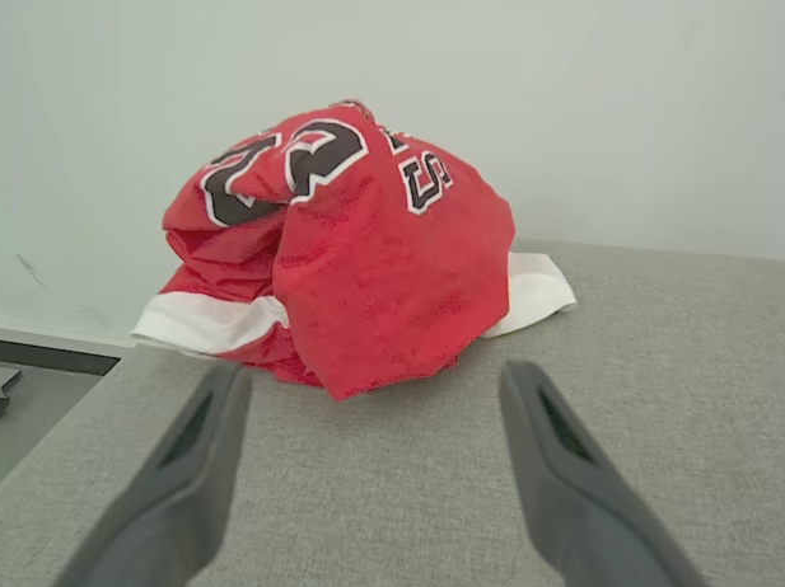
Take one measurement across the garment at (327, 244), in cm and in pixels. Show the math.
Actual size ≈ 21.1 cm
Edges: (176, 198), (551, 312)
Size in the image = √((551 - 176)² + (312 - 198)²) = 392 px
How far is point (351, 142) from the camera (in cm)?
25.6
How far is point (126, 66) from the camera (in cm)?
69.7
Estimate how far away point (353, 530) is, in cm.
24.8
